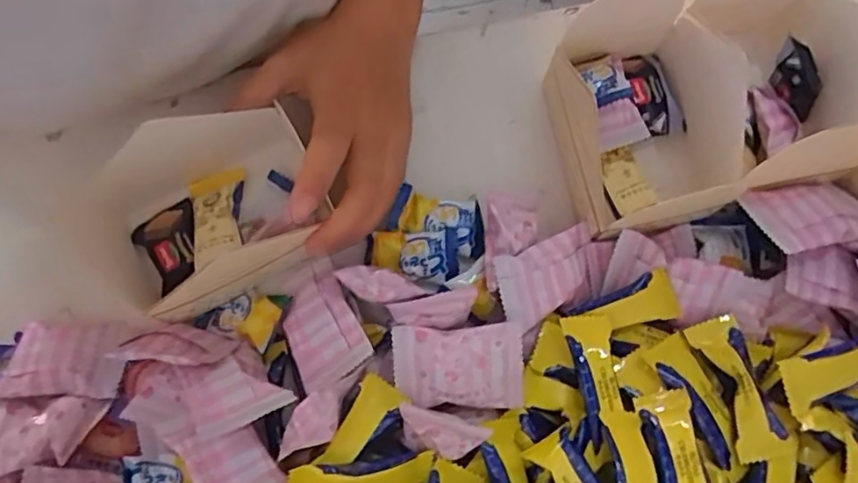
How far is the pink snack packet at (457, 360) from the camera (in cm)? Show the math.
Opposite edges: (393, 368), (524, 365)
Physical size ≈ 6.5 cm
Apparent size = sqrt((524 - 393)^2 + (368 - 365)^2) = 131 px
Focal length ≈ 610 px
Distance from the camera = focal length * physical size / apparent size = 610 * 6.5 / 131 = 30.3 cm
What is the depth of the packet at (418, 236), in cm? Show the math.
Opposite edges: (383, 218), (481, 257)
Physical size ≈ 5.9 cm
Apparent size = sqrt((481 - 383)^2 + (257 - 218)^2) = 105 px
Distance from the camera = focal length * physical size / apparent size = 610 * 5.9 / 105 = 34.3 cm
